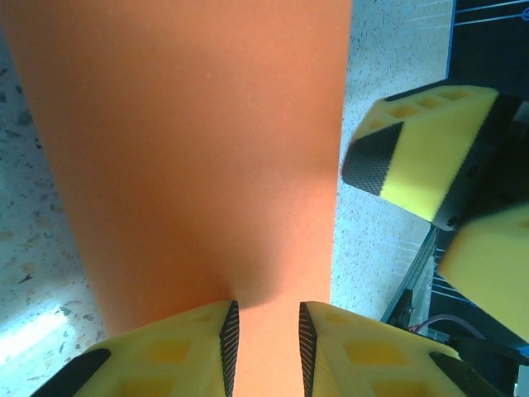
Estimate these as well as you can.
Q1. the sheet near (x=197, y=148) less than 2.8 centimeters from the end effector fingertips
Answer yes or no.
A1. No.

